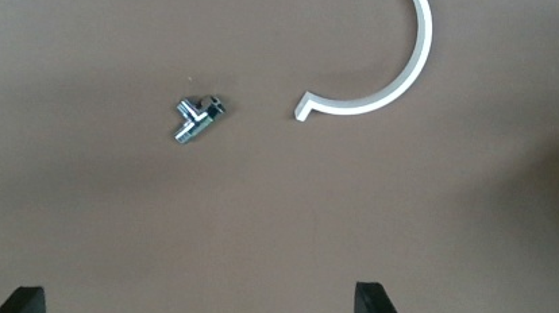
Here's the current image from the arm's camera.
what in-plane offset gets the end effector aligned with the white curved strip at [424, 29] in the wrist cam view
Give it in centimetres.
Right: 19cm and up: 10cm.
How far must you still advance to be level with the white curved strip at [424, 29]? Give it in centimetres.
34cm.
